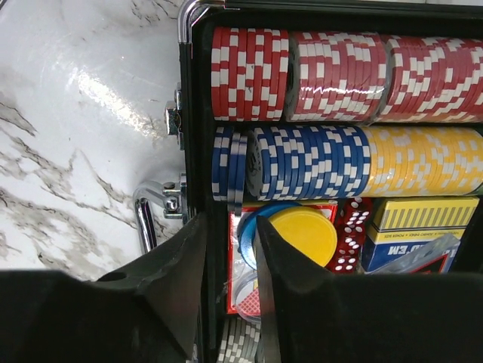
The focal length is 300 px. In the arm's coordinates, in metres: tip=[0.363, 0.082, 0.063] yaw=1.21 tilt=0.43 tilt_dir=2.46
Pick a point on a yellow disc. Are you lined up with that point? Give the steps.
Yellow disc: at (303, 226)
Going straight down, the gripper lands at: (228, 208)
Error right in the image ≈ 0.042 m
Error up in the image ≈ -0.011 m
Image right, in the arm's axes = (cos(yaw), sin(yaw)) = (cos(1.21), sin(1.21)) = (0.353, 0.936)
Image up, in the arm's axes = (-sin(yaw), cos(yaw)) = (-0.936, 0.353)
Move = error right × image right + error up × image up = 0.042 × (0.353, 0.936) + (-0.011) × (-0.936, 0.353) = (0.025, 0.035) m
New position = tip + move = (0.363, 0.082) + (0.025, 0.035) = (0.388, 0.117) m
Distance to move = √(0.025² + 0.035²) = 0.043 m
Lined up (within 0.02 m)? 0.043 ≥ 0.02, so no
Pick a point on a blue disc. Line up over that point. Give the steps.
Blue disc: at (267, 209)
Going straight down, the gripper lands at: (228, 208)
Error right in the image ≈ 0.022 m
Error up in the image ≈ -0.002 m
Image right, in the arm's axes = (cos(yaw), sin(yaw)) = (cos(1.21), sin(1.21)) = (0.353, 0.936)
Image up, in the arm's axes = (-sin(yaw), cos(yaw)) = (-0.936, 0.353)
Move = error right × image right + error up × image up = 0.022 × (0.353, 0.936) + (-0.002) × (-0.936, 0.353) = (0.010, 0.020) m
New position = tip + move = (0.363, 0.082) + (0.010, 0.020) = (0.373, 0.102) m
Distance to move = √(0.010² + 0.020²) = 0.022 m
Lined up to begin with (within 0.02 m)? 0.022 ≥ 0.02, so no
